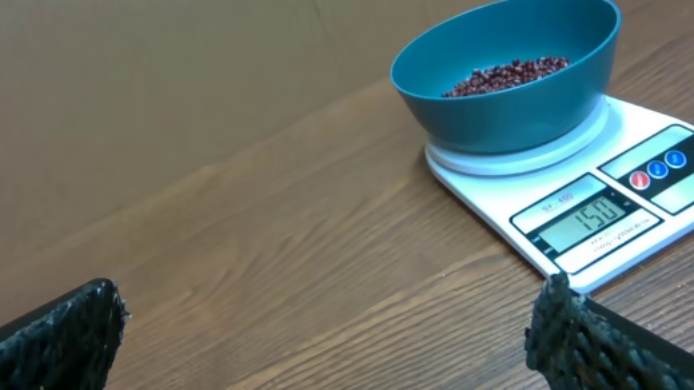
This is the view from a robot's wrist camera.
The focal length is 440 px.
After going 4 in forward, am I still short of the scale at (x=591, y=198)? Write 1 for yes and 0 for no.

1

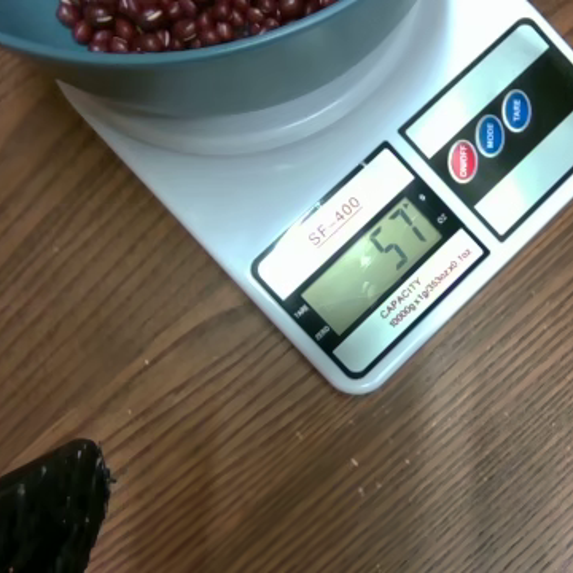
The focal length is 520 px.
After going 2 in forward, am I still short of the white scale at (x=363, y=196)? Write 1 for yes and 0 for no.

1

